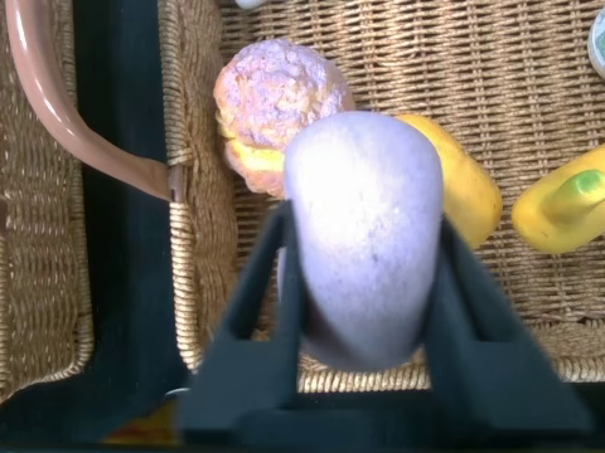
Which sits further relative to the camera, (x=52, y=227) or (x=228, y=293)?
(x=52, y=227)

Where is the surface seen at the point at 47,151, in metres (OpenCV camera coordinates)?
(-0.146, -0.043, 0.242)

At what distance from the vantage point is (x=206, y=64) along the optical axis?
0.219 meters

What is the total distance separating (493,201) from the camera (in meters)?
0.173

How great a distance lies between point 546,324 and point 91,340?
0.883ft

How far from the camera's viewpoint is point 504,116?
0.224 meters

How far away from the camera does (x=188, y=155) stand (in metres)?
0.191

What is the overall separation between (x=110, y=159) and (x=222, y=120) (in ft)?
0.211

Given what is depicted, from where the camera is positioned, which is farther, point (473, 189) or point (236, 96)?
point (236, 96)

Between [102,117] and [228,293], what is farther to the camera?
[102,117]

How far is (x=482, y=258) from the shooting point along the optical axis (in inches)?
8.76

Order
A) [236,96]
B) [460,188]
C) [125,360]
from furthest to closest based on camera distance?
1. [125,360]
2. [236,96]
3. [460,188]

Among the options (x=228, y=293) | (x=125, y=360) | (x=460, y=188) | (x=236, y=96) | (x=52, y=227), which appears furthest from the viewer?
(x=125, y=360)

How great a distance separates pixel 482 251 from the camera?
0.729 feet

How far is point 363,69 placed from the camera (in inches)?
9.42

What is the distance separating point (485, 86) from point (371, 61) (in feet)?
0.220

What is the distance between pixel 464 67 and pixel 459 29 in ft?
0.075

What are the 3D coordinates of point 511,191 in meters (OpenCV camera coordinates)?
(0.116, -0.019, 0.222)

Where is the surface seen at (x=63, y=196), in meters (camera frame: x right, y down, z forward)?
(-0.143, -0.018, 0.252)

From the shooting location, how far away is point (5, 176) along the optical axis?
211 millimetres

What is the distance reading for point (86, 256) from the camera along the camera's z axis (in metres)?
0.265

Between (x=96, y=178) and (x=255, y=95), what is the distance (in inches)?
5.60

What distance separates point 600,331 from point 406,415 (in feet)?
0.364
